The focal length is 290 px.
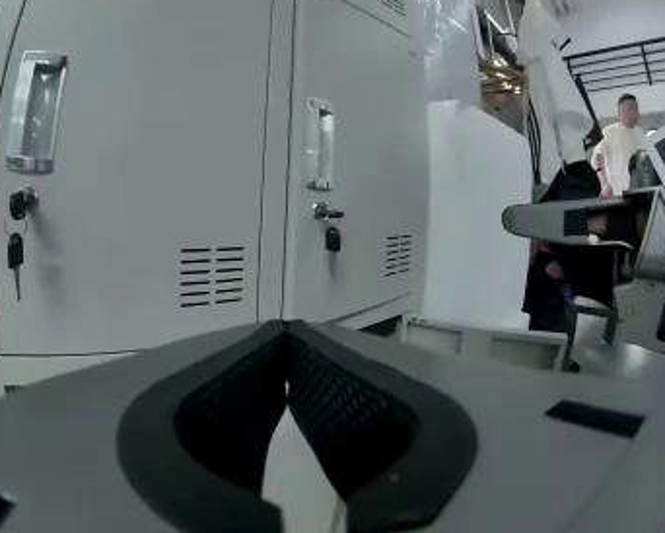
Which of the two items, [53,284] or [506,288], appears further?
[506,288]

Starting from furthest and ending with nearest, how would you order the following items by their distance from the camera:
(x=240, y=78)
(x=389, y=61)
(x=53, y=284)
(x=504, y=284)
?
(x=504, y=284) → (x=389, y=61) → (x=240, y=78) → (x=53, y=284)

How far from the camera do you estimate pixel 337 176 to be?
14.14 inches

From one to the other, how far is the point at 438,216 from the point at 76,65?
21.44 inches

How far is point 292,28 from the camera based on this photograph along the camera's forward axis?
275 mm

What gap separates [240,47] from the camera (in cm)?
24.1

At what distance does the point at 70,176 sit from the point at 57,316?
0.126 m

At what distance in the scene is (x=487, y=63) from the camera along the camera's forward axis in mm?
1035

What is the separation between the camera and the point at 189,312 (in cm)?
27.9

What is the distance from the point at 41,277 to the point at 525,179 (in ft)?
3.241

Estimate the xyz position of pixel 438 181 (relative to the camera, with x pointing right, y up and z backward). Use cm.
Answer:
(18.8, 13.9, -49.3)

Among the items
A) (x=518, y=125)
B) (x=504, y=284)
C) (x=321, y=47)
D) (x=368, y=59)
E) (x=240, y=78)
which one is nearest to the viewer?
(x=240, y=78)

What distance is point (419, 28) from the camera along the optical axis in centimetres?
43.3

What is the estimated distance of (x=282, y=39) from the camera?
0.884 ft

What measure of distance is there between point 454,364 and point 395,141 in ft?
1.309

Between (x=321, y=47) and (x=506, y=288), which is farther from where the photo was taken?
(x=506, y=288)

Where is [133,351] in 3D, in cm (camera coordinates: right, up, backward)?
(-18.4, -9.2, -25.0)

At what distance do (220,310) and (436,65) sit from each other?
2.346ft

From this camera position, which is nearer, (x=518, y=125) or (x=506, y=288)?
(x=506, y=288)

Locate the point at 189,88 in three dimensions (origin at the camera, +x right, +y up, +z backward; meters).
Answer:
(-0.136, 0.166, -0.222)

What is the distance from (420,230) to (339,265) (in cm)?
19.0

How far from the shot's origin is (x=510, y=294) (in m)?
0.761

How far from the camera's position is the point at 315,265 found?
367 millimetres
